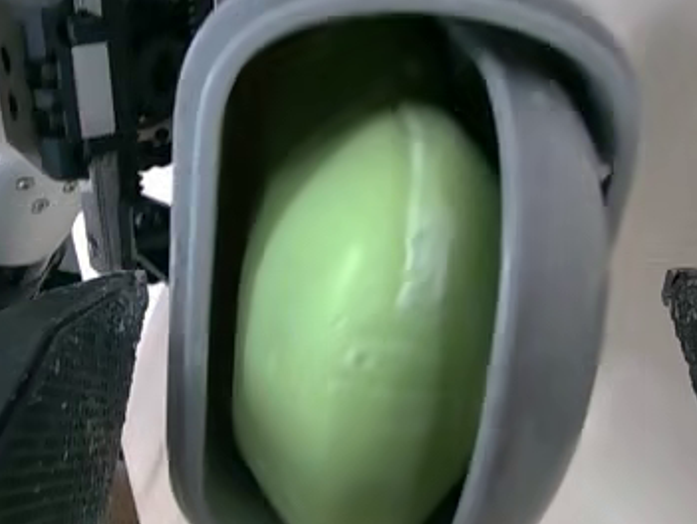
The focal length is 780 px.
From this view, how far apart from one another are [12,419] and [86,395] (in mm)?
14

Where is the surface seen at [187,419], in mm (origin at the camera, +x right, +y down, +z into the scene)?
(-16, 16, 79)

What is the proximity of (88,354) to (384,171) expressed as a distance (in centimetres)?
3.5

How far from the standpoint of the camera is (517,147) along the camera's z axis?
0.219 ft

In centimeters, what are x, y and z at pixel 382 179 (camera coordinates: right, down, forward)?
(0.3, -0.7, 6.8)

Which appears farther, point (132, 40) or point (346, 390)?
point (132, 40)

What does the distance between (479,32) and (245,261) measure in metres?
0.032

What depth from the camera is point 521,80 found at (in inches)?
2.75

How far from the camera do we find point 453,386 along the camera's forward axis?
0.222 ft

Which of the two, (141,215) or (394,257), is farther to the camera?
(141,215)

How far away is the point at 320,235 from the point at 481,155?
0.016m

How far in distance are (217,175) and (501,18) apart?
3.1 cm

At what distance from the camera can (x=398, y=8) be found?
0.069m

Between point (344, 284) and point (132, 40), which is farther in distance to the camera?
point (132, 40)

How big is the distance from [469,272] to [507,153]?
11 mm

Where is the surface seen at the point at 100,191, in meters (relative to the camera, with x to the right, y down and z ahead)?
(-0.052, -0.015, 0.161)

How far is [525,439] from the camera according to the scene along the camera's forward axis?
68 millimetres

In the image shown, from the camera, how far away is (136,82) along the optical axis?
15.5 cm

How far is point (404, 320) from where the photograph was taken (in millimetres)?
65

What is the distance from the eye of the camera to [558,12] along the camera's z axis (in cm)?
7.0

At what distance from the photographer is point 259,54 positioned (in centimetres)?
7.8
